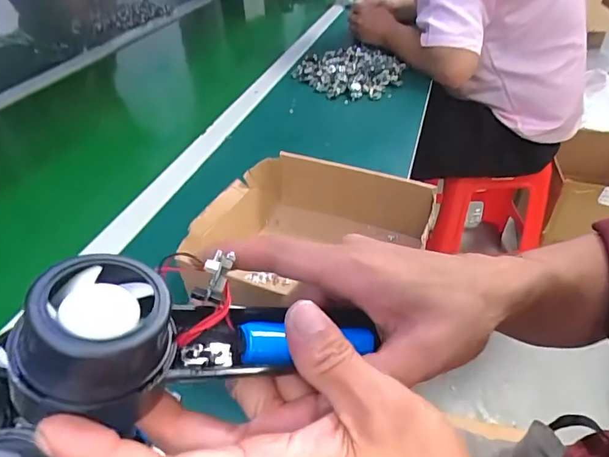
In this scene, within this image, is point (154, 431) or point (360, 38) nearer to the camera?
point (154, 431)

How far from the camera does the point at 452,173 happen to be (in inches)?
41.31

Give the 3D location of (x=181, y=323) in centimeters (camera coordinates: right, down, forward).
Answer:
(-5.6, 4.4, 21.3)

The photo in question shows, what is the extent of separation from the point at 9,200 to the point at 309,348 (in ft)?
6.719

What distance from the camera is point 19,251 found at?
2045 millimetres

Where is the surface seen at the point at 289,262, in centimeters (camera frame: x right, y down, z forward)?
(-0.7, 1.7, 22.5)

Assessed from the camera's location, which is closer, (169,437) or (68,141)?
(169,437)

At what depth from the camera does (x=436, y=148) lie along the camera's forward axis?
3.215ft

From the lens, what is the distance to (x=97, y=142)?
5.510 feet

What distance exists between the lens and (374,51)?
0.935m

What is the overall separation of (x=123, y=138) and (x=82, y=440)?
1667 mm

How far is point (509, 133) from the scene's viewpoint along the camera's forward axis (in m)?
0.974

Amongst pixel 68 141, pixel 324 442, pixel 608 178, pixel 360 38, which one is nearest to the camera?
pixel 324 442

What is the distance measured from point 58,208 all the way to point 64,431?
2014 mm

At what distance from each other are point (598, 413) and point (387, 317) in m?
1.070

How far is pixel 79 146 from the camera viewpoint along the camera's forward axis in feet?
5.580

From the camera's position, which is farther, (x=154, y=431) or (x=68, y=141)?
(x=68, y=141)

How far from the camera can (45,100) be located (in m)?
1.546

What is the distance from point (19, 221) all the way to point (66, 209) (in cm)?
20.1

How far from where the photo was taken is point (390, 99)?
0.806 metres

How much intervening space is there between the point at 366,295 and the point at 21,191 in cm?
200.6

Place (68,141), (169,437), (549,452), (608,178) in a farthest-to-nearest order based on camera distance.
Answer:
(68,141) > (608,178) > (549,452) > (169,437)

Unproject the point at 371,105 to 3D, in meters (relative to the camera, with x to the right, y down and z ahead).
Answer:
(0.122, -0.222, 0.807)
